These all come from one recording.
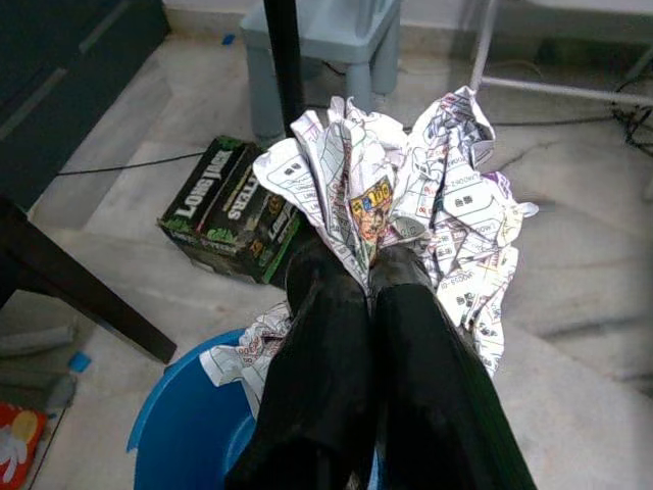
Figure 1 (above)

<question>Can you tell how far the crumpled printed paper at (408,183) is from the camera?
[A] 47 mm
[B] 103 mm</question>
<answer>[B]</answer>
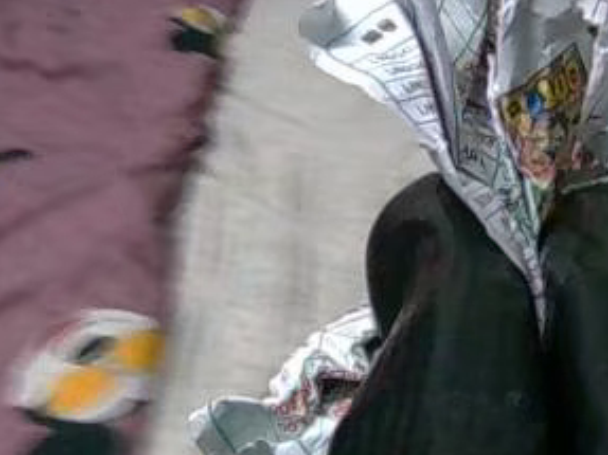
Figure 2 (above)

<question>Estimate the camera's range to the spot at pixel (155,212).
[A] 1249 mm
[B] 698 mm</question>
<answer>[B]</answer>
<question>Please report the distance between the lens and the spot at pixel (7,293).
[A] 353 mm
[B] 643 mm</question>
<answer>[B]</answer>
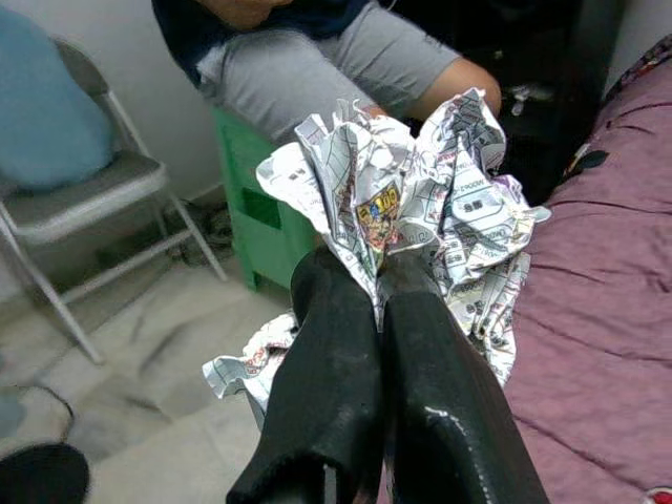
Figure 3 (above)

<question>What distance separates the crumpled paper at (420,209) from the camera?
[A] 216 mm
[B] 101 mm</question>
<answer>[B]</answer>
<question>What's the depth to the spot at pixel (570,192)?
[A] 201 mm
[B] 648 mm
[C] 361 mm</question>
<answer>[B]</answer>
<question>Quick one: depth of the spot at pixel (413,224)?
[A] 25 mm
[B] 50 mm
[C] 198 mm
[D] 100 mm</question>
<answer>[D]</answer>
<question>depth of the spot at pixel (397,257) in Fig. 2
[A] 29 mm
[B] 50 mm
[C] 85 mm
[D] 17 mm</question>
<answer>[C]</answer>
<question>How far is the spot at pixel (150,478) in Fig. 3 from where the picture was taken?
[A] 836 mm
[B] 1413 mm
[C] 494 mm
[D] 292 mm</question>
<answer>[A]</answer>
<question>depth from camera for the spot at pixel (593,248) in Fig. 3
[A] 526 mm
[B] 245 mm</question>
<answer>[A]</answer>
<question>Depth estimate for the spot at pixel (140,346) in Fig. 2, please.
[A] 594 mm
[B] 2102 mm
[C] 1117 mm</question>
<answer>[A]</answer>
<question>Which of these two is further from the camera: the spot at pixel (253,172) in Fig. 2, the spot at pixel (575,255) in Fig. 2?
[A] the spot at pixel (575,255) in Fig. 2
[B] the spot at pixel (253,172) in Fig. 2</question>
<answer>[B]</answer>
